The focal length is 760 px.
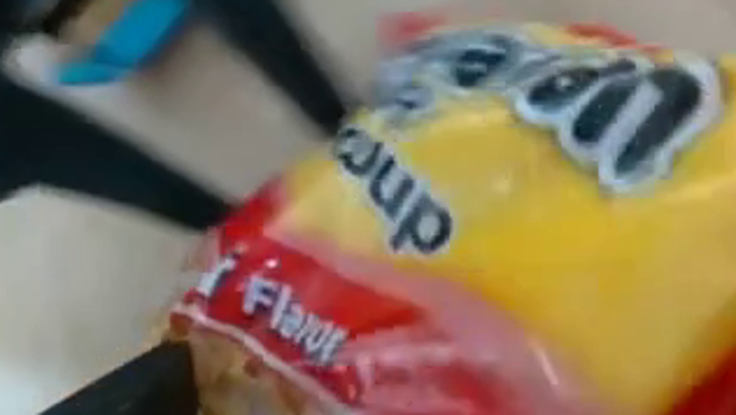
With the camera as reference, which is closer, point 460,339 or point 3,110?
point 460,339

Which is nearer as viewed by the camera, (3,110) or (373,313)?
(373,313)

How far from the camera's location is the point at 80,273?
9.21 inches

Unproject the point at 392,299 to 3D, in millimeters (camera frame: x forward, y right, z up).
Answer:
(86, 3, -10)

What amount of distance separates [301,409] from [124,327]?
0.465 ft

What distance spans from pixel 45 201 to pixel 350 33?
13.3cm

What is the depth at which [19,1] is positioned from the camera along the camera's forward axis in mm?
138

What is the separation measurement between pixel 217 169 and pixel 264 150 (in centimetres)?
1.8

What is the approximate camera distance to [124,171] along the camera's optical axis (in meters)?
0.15

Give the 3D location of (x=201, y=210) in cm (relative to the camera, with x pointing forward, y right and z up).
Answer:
(15.9, -3.5, -0.1)

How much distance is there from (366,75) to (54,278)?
0.418ft

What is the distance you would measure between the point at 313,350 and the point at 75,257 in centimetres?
17.6

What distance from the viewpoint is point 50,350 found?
0.23 meters

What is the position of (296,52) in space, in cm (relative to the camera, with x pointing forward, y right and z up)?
(16.5, -1.5, 3.3)

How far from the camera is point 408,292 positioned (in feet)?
0.28

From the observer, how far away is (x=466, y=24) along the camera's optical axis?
17.6cm

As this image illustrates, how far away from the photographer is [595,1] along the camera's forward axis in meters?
0.16

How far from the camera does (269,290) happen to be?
95 millimetres

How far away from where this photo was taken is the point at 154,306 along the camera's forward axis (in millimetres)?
206
